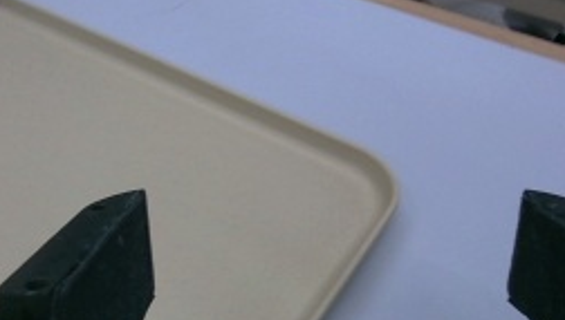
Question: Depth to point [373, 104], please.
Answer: about 30.7 cm

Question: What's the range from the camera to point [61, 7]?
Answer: about 37.6 cm

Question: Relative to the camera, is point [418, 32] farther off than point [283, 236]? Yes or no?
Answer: yes

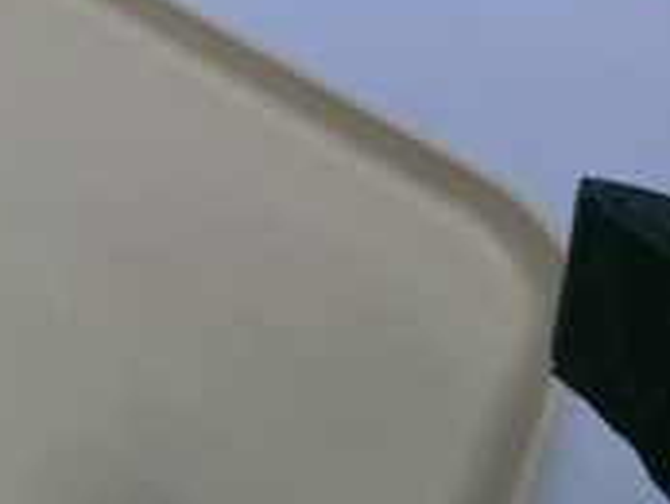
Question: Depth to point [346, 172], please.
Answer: about 22.3 cm

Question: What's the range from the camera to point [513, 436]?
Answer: about 18.0 cm

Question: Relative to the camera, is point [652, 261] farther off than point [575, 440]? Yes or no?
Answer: no

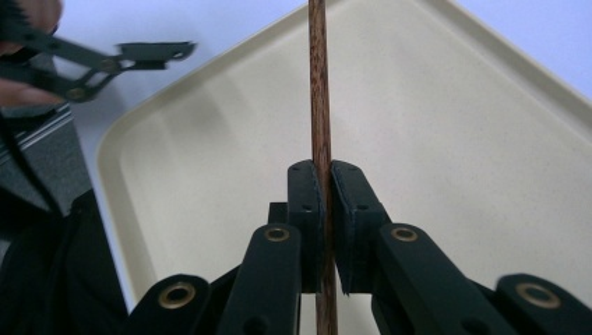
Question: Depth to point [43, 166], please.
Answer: about 104.3 cm

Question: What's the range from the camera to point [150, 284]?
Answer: about 17.8 cm

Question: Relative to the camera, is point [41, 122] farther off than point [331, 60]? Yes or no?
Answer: yes

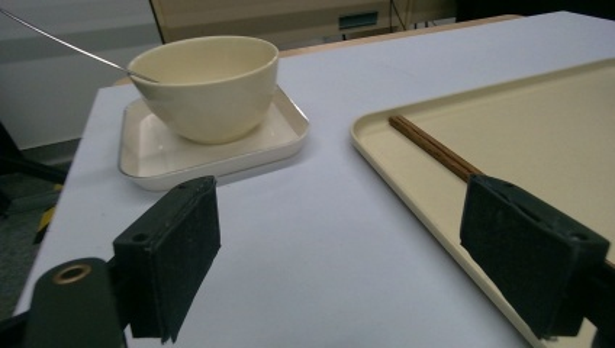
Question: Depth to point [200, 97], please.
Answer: about 22.1 cm

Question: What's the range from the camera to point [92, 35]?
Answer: about 116.4 cm

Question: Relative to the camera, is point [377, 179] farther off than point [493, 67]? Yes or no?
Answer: no

